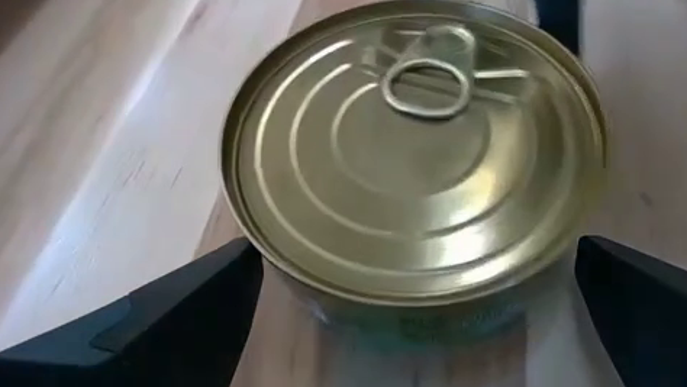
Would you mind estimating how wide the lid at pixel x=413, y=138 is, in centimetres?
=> 7.9 cm
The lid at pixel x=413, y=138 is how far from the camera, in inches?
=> 3.9 in
